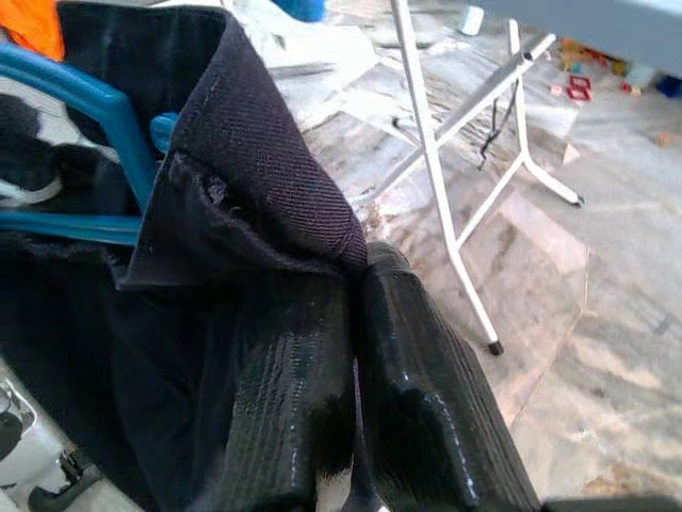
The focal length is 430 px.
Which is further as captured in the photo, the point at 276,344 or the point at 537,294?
the point at 537,294

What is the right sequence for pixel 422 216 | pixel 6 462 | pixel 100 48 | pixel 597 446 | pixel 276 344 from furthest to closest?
1. pixel 422 216
2. pixel 597 446
3. pixel 6 462
4. pixel 100 48
5. pixel 276 344

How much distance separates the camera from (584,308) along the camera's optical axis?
1037 mm

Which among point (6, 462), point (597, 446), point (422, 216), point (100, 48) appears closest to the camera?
point (100, 48)

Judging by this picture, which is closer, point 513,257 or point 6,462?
point 6,462

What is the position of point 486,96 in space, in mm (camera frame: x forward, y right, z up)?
(734, 248, 261)

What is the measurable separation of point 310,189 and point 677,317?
4.174ft

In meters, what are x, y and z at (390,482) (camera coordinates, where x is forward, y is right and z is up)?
(0.064, 0.007, -0.035)

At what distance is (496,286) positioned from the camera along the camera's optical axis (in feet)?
3.488

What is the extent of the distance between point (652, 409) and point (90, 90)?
1.140m

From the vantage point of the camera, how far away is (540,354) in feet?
3.159

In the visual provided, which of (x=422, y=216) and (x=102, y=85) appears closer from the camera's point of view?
(x=102, y=85)

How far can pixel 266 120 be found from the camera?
0.212 ft

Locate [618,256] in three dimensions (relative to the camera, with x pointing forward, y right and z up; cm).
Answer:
(113.5, 73.5, -1.9)

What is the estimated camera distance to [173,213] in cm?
7.2

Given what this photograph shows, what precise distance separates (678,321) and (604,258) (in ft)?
0.699

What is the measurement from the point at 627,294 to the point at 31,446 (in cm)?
123.9

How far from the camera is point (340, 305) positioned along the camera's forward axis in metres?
0.068

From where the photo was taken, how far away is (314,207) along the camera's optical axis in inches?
2.73

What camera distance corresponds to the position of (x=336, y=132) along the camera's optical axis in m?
1.381

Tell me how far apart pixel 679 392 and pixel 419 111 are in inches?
32.46

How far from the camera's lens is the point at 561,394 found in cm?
91.2

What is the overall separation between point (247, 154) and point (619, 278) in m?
1.259
